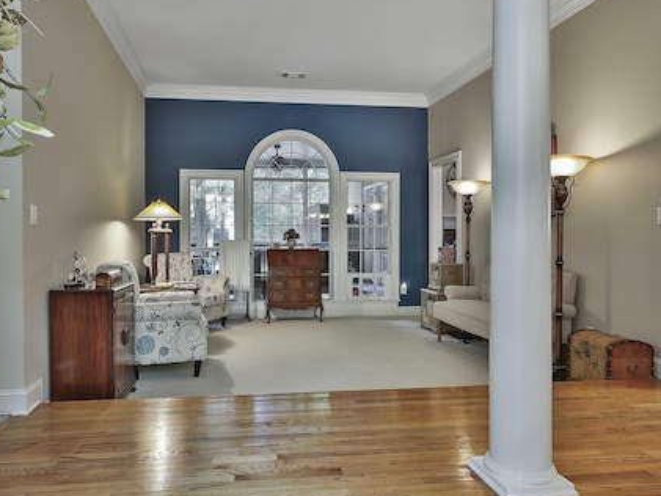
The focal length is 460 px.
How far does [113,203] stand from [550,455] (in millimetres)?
4079

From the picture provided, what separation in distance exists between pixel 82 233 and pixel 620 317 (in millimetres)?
4059

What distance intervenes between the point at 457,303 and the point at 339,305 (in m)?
2.12

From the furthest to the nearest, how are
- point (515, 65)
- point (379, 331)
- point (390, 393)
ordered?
1. point (379, 331)
2. point (390, 393)
3. point (515, 65)

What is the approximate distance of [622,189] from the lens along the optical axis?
3587 millimetres

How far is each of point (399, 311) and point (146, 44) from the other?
15.5 ft

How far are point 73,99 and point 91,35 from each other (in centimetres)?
84

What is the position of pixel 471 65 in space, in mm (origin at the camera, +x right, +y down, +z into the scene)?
(1617, -2131, 5527)

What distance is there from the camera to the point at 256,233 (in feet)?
21.2

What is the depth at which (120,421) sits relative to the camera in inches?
90.9

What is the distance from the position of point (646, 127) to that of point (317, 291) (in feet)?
12.6

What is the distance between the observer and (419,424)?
8.01ft

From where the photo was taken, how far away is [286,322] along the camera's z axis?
239 inches

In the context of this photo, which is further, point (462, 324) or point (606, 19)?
point (462, 324)

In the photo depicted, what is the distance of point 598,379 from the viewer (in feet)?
11.1

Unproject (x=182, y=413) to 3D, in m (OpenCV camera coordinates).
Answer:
(-0.80, 0.89, 2.44)

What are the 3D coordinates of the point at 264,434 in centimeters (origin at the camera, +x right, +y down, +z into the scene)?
(-33, 90, 224)

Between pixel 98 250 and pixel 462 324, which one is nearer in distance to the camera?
pixel 98 250

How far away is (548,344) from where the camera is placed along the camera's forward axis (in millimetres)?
1897

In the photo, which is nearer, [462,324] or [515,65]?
[515,65]

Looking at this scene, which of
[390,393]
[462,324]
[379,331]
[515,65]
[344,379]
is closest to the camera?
[515,65]

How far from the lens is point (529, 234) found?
1852 mm

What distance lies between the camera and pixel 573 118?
4031mm
